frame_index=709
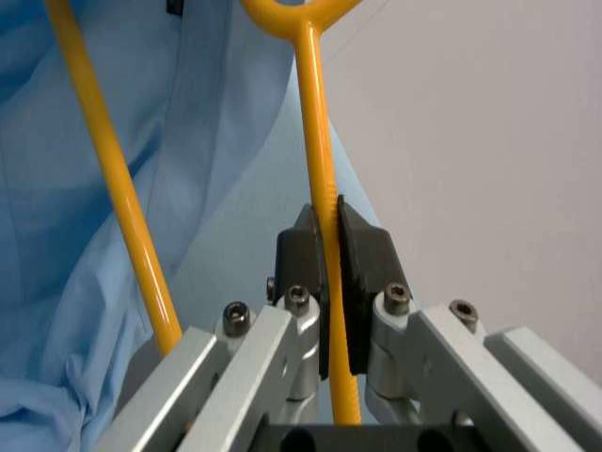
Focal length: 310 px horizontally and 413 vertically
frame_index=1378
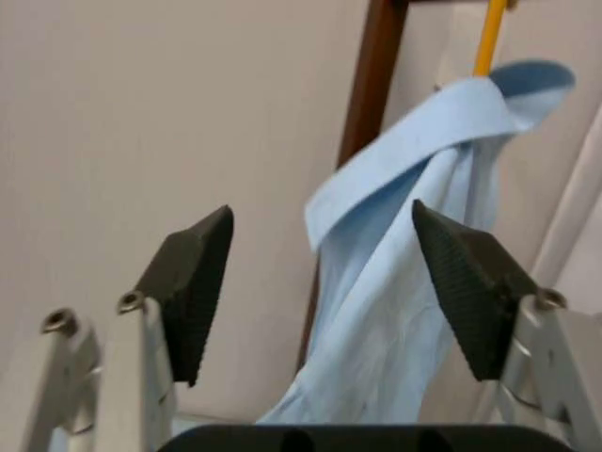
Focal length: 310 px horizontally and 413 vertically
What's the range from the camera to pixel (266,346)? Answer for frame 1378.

58.6 cm.

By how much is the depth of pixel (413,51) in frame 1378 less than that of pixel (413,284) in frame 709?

8.7 cm.

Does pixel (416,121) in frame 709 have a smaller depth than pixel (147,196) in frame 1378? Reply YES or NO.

NO.

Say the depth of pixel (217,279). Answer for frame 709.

52.5 cm.

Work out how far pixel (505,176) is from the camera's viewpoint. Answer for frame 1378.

55.8 cm.

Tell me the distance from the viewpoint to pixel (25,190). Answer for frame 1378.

45.5 cm.

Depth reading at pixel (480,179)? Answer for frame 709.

53.1 cm.

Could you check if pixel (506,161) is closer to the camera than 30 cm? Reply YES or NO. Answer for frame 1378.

NO.

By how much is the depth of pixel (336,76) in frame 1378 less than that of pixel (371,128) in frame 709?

12.9 cm.

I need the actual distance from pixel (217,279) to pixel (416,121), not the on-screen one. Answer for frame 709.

41.3 cm.

